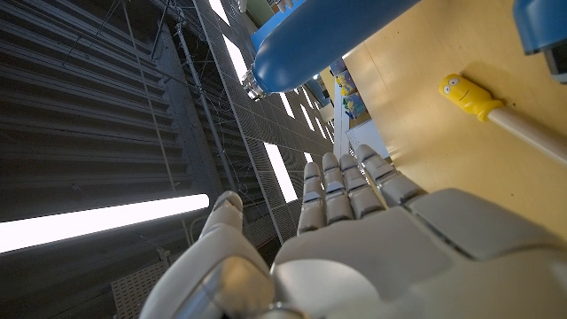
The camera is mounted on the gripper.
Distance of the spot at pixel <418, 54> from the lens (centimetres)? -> 33.0
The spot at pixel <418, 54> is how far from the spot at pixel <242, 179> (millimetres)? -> 3651
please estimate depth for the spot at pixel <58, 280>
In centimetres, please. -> 169.7
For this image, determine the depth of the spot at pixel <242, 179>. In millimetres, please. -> 3809
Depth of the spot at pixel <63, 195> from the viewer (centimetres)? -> 202.6
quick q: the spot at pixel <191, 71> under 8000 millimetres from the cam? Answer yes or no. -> yes
